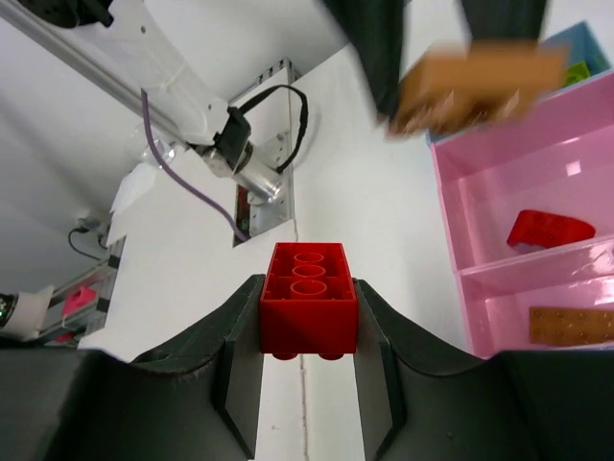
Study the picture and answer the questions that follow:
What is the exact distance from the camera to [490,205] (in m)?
0.407

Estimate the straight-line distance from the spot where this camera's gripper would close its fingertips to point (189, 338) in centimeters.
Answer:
6.7

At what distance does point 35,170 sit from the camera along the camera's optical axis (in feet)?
3.641

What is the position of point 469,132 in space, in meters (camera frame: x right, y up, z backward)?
(0.157, 0.104, -0.380)

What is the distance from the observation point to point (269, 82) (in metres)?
0.818

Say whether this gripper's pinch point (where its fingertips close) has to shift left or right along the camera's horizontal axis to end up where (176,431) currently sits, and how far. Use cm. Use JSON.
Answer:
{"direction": "left", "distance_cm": 1.8}

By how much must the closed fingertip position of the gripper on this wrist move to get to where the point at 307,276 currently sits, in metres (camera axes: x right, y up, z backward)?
(0.000, 0.005, 0.000)

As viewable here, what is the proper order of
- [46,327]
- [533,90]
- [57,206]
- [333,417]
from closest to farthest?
1. [533,90]
2. [333,417]
3. [46,327]
4. [57,206]

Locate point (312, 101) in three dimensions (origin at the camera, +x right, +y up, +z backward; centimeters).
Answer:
(-0.3, 24.8, -70.0)

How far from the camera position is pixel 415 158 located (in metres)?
0.499

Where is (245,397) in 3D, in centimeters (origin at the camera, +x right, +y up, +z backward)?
(-1.8, -4.3, -10.1)

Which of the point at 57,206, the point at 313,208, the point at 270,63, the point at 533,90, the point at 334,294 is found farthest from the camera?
the point at 57,206

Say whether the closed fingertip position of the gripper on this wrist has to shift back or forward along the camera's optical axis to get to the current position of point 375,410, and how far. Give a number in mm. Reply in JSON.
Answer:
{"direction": "back", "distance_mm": 55}

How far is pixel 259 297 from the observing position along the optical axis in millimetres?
125

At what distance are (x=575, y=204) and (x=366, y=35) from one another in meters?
0.341

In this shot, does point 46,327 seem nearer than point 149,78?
No

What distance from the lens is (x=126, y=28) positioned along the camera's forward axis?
367mm

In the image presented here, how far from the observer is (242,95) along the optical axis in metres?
0.898

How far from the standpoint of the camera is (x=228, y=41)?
805 millimetres

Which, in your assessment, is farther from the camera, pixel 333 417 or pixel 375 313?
pixel 333 417

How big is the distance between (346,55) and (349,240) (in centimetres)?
39.0

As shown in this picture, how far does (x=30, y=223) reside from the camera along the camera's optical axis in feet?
4.357

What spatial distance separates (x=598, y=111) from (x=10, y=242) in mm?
1777

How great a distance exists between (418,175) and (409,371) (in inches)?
17.64

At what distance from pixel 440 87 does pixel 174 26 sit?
855 millimetres

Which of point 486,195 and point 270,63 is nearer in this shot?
point 486,195

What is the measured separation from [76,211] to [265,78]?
88.0cm
